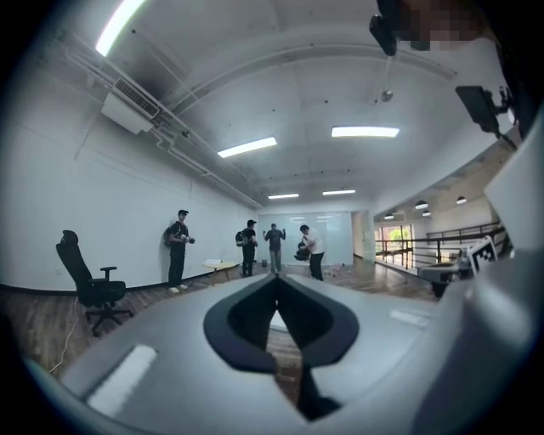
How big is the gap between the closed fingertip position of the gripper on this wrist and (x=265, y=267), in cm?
483.0

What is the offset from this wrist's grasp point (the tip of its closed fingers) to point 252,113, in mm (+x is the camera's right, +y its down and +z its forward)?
(-368, -2016, 1923)

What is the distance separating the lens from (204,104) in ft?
5.585

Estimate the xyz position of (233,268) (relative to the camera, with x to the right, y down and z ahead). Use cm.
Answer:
(-131.5, 172.1, 413.8)

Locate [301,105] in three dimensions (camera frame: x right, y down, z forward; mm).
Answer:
(522, -2001, 1855)

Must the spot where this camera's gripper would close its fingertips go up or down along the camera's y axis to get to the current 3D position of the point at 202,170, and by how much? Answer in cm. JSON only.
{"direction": "up", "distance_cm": 111.1}

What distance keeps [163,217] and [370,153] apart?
17.474 feet

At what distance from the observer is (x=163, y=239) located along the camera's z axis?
6.776 feet

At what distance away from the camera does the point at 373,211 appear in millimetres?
4434

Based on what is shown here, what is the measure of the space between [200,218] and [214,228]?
577 mm

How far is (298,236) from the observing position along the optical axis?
203.78 inches

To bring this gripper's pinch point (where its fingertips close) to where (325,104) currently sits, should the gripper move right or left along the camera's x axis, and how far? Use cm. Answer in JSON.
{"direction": "right", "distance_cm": 95.6}

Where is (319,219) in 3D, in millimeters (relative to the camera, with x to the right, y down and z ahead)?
(1903, 83, 5045)

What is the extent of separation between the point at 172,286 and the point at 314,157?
15.207 ft

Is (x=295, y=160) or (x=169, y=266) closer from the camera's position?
(x=169, y=266)

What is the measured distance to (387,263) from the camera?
11.273ft

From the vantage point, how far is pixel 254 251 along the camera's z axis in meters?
3.290

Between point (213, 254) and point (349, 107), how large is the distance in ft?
15.251

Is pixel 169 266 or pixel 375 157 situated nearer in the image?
pixel 169 266

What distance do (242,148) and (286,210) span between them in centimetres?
378.4

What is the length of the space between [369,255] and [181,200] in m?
6.582

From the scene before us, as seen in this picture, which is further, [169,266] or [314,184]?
[314,184]

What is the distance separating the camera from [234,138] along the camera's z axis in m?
2.649

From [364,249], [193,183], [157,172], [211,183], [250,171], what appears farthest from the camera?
[364,249]

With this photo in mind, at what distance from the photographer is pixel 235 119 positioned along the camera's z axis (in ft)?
7.019

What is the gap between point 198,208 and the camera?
2947 mm

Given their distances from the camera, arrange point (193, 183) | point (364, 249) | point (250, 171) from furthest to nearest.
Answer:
point (364, 249) → point (250, 171) → point (193, 183)
